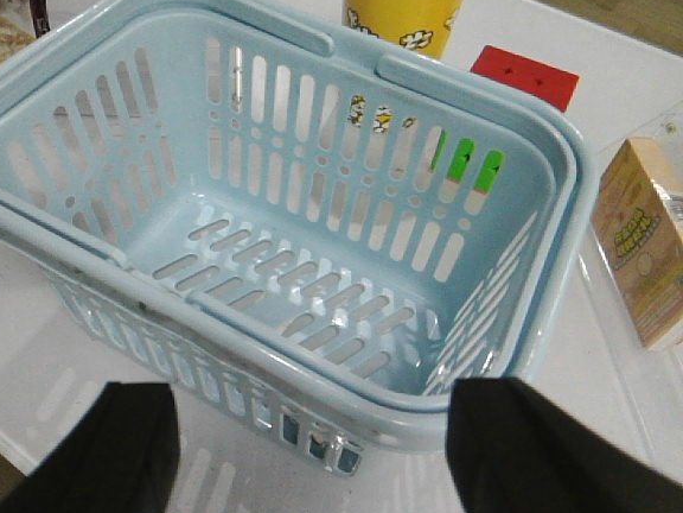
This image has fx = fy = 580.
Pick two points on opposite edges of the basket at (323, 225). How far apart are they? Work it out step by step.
True span ≈ 25.5 cm
Edges: (182, 386), (316, 20)
Span in pixels = √((316 - 182)² + (386 - 20)²) = 390 px
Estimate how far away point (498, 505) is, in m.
0.09
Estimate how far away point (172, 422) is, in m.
0.11
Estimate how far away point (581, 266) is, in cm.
51.1
